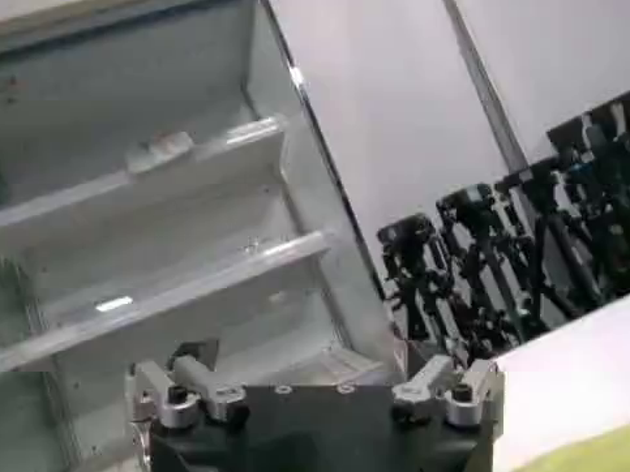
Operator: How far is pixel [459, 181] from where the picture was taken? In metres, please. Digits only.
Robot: 1.91
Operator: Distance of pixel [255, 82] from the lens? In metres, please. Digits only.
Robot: 1.44
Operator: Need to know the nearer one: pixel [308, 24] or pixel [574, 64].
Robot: pixel [308, 24]
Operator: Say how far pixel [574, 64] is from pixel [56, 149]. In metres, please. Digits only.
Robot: 2.28
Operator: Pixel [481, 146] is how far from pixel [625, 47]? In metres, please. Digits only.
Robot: 0.96
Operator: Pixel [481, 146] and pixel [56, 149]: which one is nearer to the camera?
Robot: pixel [56, 149]
